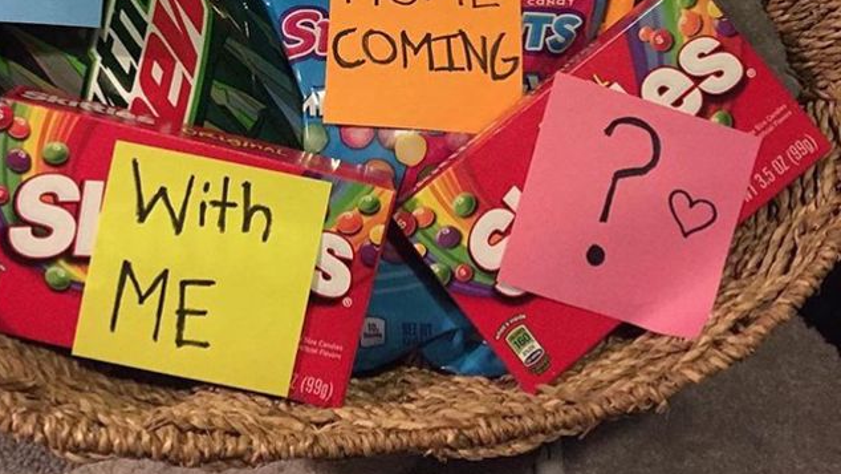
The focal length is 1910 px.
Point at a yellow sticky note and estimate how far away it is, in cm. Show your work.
Location: (202, 268)
Endpoints: (73, 353), (324, 179)
Size in pixels = √((324 - 73)² + (353 - 179)²) = 305 px
True size ≈ 10.9 cm
Distance = focal length × true size / size in pixels = 1910 × 10.9 / 305 = 68.3 cm
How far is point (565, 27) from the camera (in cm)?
74.2
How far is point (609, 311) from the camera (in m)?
0.711
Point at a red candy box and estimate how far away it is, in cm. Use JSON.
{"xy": [68, 207], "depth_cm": 68.3}
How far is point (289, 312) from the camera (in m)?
0.687
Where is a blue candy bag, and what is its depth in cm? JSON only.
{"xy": [307, 37], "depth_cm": 75.1}
